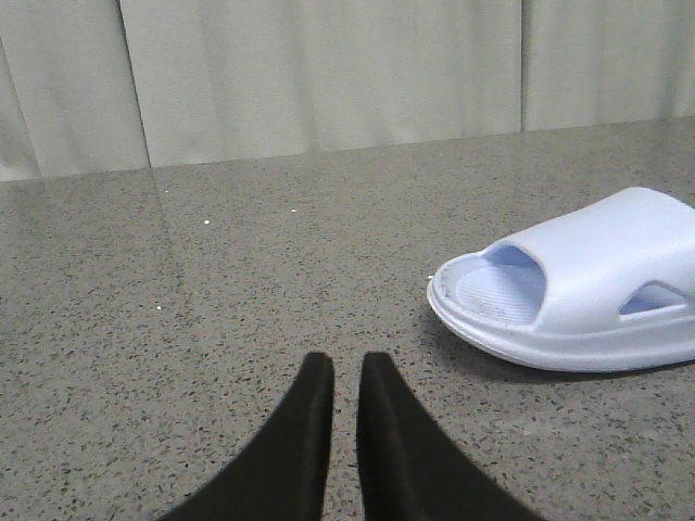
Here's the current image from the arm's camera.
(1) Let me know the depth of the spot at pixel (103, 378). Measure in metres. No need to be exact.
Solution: 0.26 metres
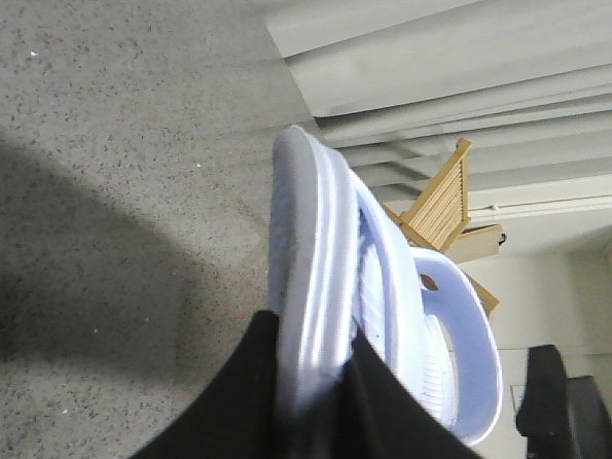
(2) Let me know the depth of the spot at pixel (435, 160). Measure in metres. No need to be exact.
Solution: 1.12 metres
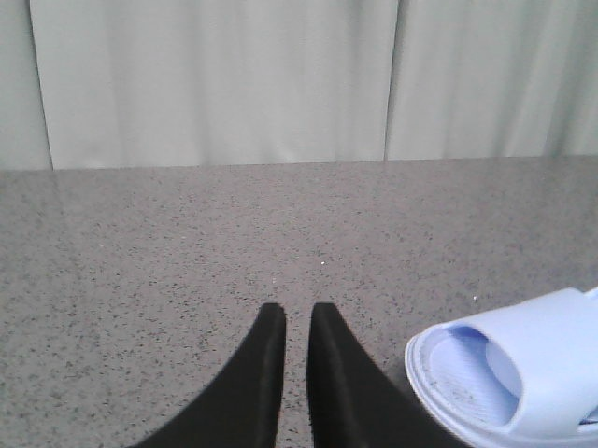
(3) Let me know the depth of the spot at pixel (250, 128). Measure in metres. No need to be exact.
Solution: 0.61 metres
